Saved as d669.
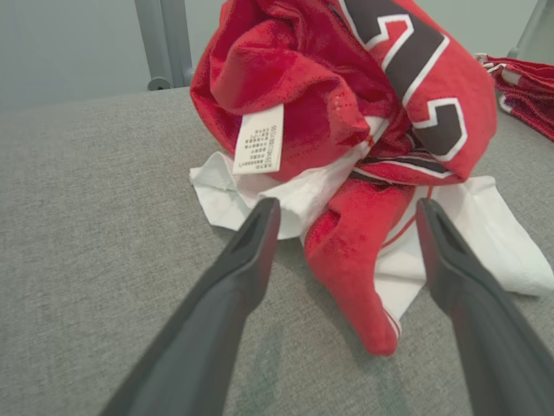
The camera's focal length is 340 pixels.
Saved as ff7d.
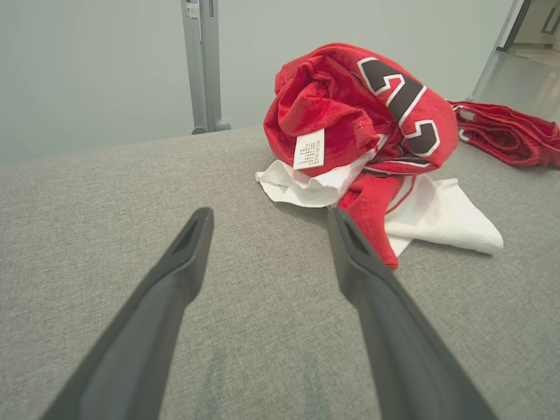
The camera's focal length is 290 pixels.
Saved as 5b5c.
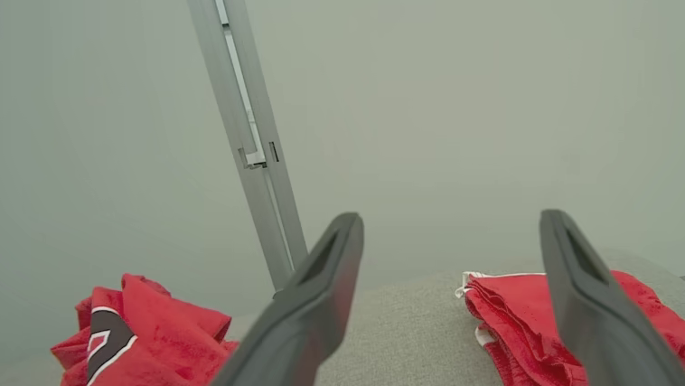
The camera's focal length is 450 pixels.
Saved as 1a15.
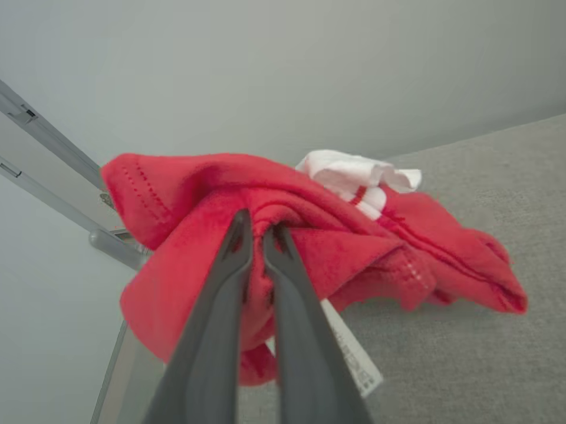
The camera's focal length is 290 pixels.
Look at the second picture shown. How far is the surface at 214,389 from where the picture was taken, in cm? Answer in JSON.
{"estimate_cm": 14.1}
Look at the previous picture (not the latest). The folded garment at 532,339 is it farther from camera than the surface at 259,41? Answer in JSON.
{"estimate": false}
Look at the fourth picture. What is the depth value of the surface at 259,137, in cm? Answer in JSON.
{"estimate_cm": 44.9}
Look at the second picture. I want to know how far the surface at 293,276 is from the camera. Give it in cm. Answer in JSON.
{"estimate_cm": 19.5}
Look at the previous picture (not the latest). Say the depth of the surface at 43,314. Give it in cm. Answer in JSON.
{"estimate_cm": 74.1}
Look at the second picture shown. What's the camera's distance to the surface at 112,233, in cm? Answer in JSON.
{"estimate_cm": 20.3}
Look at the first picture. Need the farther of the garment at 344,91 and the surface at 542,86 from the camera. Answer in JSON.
{"estimate": "surface at 542,86"}
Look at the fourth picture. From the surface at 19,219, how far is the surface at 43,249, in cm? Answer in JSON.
{"estimate_cm": 6.1}
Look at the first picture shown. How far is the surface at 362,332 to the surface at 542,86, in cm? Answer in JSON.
{"estimate_cm": 28.8}
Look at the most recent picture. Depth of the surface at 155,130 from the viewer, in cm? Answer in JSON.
{"estimate_cm": 43.1}
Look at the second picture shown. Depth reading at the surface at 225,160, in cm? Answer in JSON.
{"estimate_cm": 30.1}
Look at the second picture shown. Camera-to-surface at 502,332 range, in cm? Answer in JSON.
{"estimate_cm": 18.4}
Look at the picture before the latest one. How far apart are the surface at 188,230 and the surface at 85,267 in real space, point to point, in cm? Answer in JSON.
{"estimate_cm": 15.9}
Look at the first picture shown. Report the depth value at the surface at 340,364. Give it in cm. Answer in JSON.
{"estimate_cm": 14.0}
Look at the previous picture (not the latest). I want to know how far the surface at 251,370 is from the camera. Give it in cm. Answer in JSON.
{"estimate_cm": 7.3}
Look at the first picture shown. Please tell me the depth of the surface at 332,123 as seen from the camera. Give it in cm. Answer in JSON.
{"estimate_cm": 13.1}
